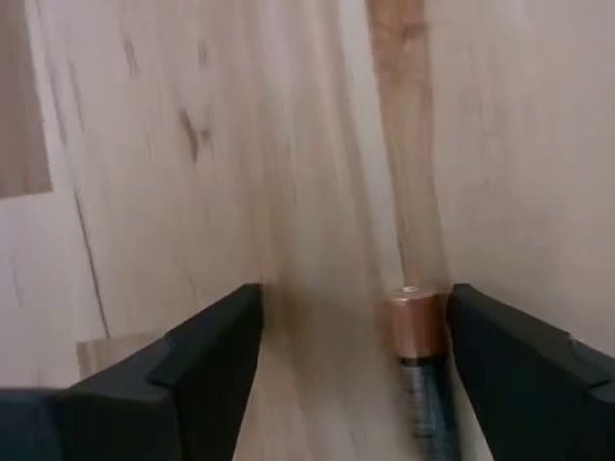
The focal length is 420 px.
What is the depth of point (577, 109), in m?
0.109
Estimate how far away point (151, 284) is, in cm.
10.1
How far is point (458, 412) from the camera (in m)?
0.108
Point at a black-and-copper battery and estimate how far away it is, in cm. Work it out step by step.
Position in the image: (417, 315)
Edge pixels: (403, 376), (449, 371)
Span in pixels = sqrt((449 - 403)^2 + (376 - 371)^2) = 46 px
True span ≈ 1.2 cm
Depth = focal length * true span / span in pixels = 420 * 1.2 / 46 = 11.0 cm
